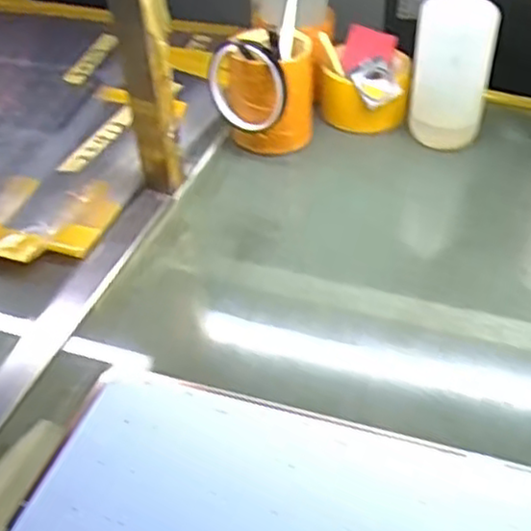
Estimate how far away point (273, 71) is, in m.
0.680
